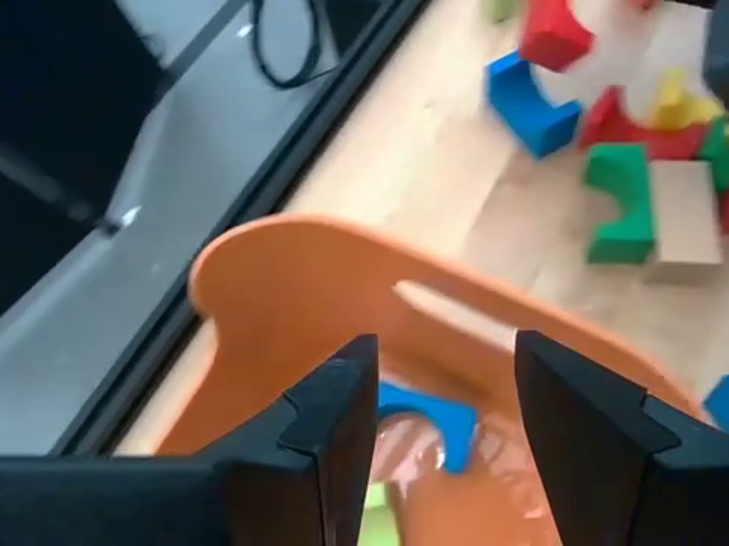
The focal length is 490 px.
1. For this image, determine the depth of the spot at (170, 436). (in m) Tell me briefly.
The camera is separated from the spot at (170, 436) by 0.201 meters.
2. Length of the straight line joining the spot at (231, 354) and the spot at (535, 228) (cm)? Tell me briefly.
The spot at (535, 228) lies at a distance from the spot at (231, 354) of about 18.3 centimeters.
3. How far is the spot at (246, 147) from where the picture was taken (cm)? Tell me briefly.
From the lens, the spot at (246, 147) is about 138.5 centimeters away.
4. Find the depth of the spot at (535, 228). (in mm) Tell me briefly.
Along the camera's viewing axis, the spot at (535, 228) is 284 millimeters out.
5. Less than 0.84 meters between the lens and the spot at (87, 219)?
No.
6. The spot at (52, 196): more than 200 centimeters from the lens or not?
No.
